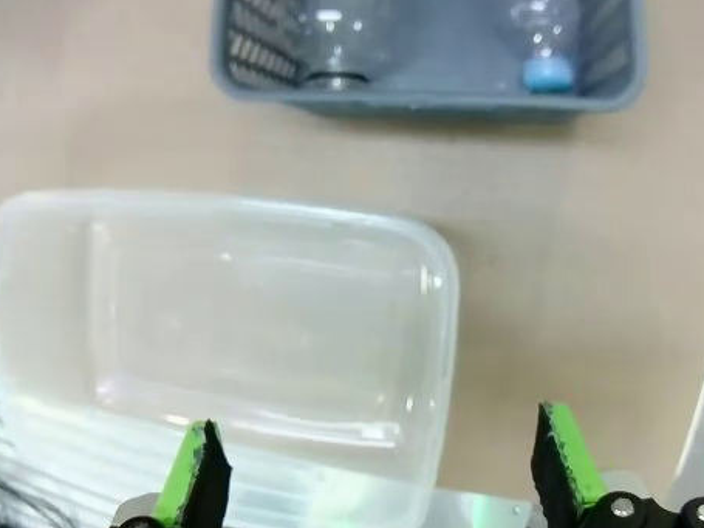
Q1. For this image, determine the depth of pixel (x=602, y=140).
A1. About 35.9 cm.

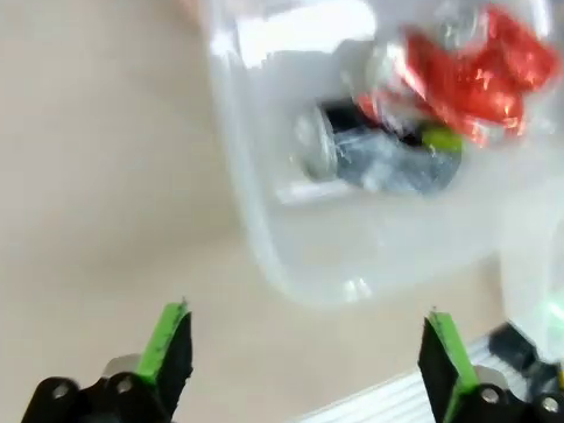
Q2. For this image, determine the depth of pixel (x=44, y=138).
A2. About 32.5 cm.

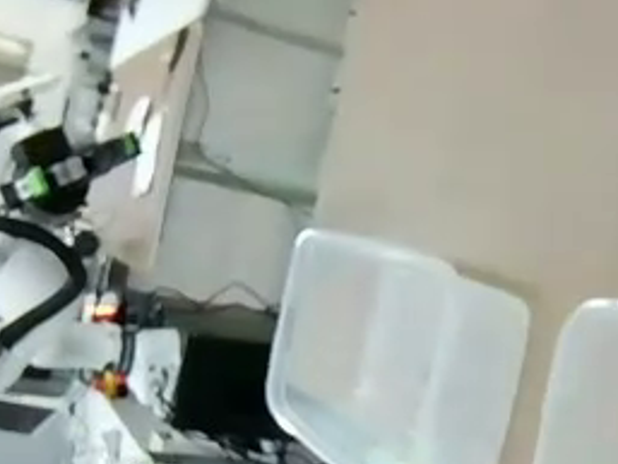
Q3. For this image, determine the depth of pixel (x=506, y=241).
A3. About 77.4 cm.

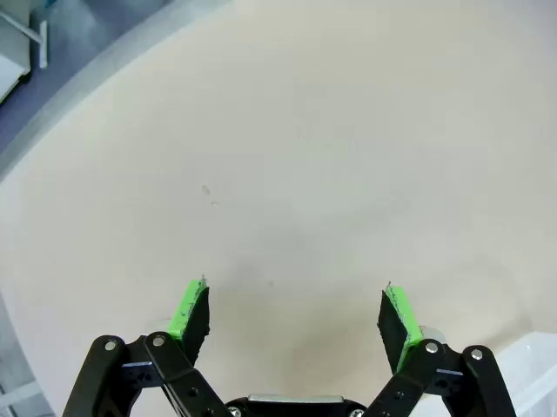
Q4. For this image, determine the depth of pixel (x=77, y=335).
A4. About 26.2 cm.

